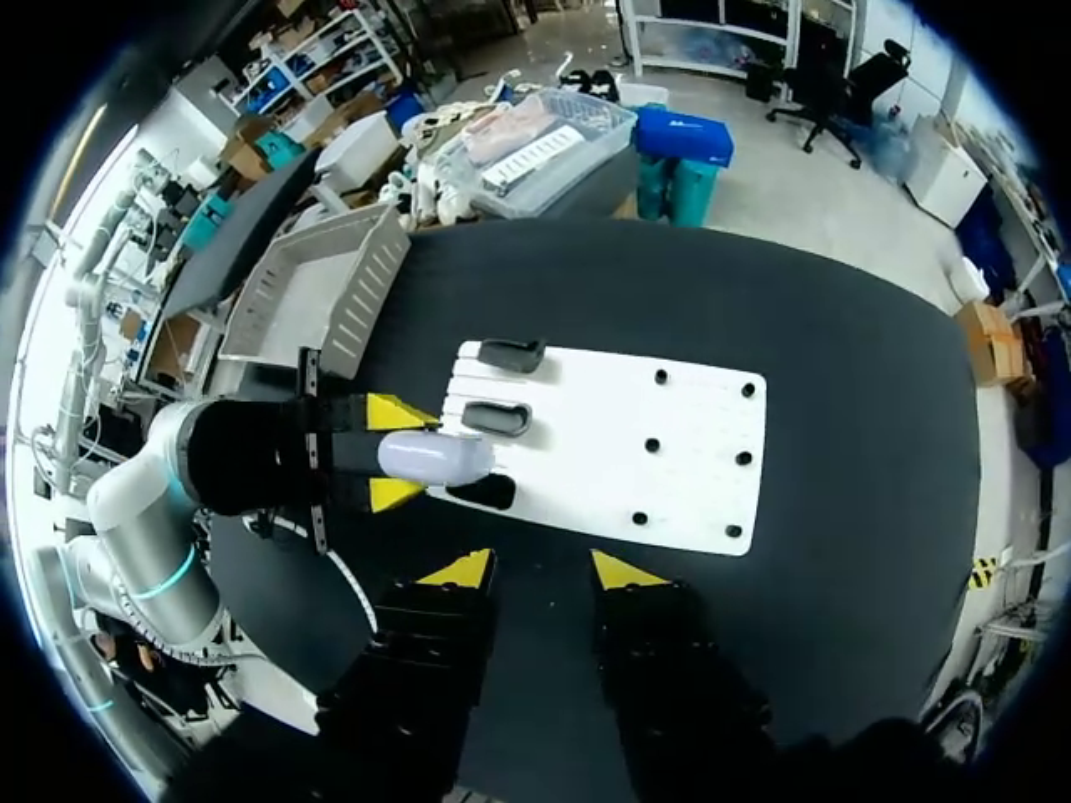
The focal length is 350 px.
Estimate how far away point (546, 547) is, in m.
0.291
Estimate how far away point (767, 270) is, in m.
0.301
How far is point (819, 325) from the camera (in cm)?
27.3
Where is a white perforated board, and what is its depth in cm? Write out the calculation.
Location: (586, 472)
Edges: (588, 533), (614, 356)
Size in pixels = √((614 − 588)² + (533 − 356)²) = 179 px
Real size ≈ 15.6 cm
Depth = focal length × real size / size in pixels = 350 × 15.6 / 179 = 30.5 cm
